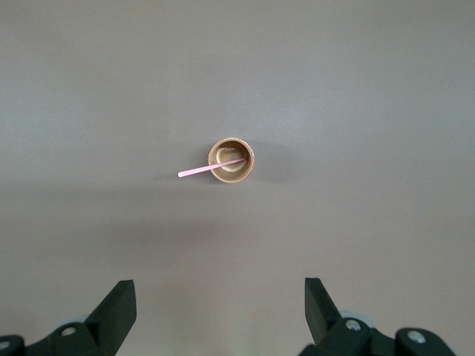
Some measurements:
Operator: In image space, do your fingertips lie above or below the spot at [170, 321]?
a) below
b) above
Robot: b
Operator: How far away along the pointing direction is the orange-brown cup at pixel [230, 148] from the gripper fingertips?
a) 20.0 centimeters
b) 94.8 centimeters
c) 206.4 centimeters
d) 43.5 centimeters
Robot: d
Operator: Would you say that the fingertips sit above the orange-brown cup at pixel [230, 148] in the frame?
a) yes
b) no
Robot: b
